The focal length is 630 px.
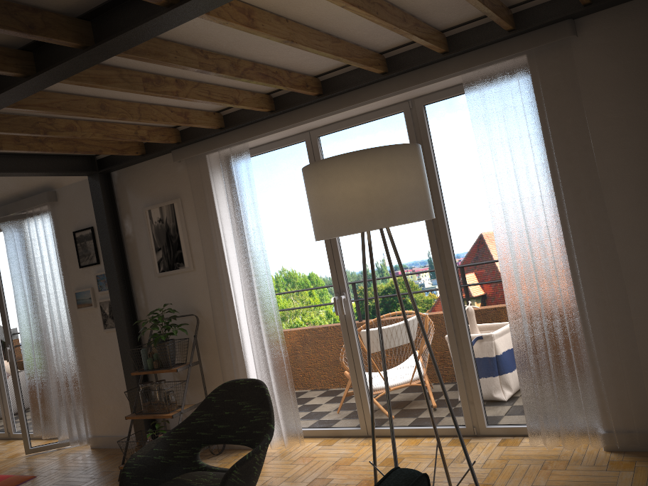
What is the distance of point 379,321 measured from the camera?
2286 millimetres

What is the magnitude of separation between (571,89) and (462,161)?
2.73ft

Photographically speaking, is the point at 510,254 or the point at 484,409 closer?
the point at 510,254

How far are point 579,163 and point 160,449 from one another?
2.64 m

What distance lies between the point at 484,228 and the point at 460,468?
4.75ft

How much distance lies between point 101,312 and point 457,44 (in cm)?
376

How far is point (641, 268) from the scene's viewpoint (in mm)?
3344

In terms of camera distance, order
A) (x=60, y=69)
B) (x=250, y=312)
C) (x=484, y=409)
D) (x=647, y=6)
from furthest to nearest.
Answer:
(x=250, y=312)
(x=484, y=409)
(x=647, y=6)
(x=60, y=69)

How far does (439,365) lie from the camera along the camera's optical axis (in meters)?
4.23

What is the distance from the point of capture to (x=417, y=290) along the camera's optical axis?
4.26m

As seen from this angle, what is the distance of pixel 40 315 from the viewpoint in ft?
19.4

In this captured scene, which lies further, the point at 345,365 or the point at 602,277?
the point at 345,365

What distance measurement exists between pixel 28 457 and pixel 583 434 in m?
4.86

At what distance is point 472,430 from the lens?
414cm

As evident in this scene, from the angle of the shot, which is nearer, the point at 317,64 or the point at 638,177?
the point at 638,177

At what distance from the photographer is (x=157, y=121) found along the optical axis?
3951 millimetres

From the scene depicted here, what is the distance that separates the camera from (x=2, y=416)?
685 cm

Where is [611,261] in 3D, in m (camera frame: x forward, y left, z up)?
(3.36, -1.53, -0.10)

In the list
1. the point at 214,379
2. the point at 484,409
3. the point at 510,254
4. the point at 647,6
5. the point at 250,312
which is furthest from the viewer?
the point at 214,379

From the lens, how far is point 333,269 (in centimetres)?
456

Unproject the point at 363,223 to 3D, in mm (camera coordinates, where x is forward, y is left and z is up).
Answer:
(2161, -135, 67)

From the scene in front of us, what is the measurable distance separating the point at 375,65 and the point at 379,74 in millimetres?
181

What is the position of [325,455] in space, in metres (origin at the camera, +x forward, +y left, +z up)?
(4.34, -0.01, -1.45)
